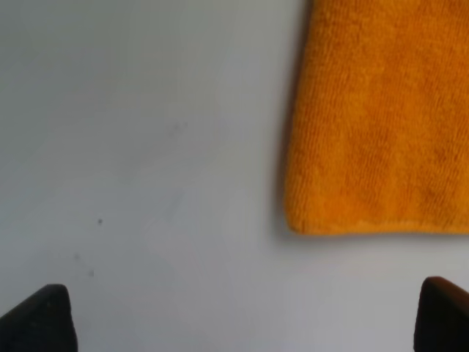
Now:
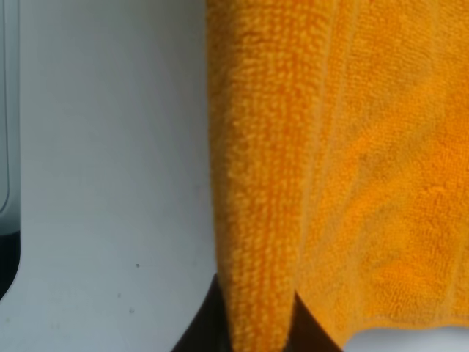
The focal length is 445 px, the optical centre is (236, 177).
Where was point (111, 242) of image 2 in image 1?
[68, 208]
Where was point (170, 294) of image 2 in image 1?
[140, 260]
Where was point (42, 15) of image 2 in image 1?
out of view
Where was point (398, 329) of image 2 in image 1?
on the gripper
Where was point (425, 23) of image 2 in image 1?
out of view
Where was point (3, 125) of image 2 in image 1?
out of view
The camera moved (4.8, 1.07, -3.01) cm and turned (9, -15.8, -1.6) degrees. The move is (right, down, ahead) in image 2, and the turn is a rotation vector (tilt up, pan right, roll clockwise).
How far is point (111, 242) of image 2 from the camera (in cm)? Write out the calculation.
Same point in image 1: (68, 208)
Lens distortion: small
Corrected for the turn = (68, 208) rotated by (-9, 15.8, 1.6) degrees = (194, 273)
Parallax in x = 194 - 111 = 83 px
Pixels from centre = 194 - 236 = -42 px
Depth = (focal length * move right - pixels from centre * move ahead) / parallax = (445 * 4.8 - (-42) * (-3.01)) / 83 = (2136 - 126.42) / 83 = 2009.58 / 83 = 24.2 cm
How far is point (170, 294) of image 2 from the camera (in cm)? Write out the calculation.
Same point in image 1: (140, 260)
Lens distortion: small
Corrected for the turn = (140, 260) rotated by (-9, 15.8, 1.6) degrees = (260, 332)
Parallax in x = 260 - 170 = 90 px
Pixels from centre = 260 - 236 = 24 px
Depth = (focal length * move right - pixels from centre * move ahead) / parallax = (445 * 4.8 - 24 * (-3.01)) / 90 = (2136 - (-72.24)) / 90 = 2208.24 / 90 = 24.5 cm
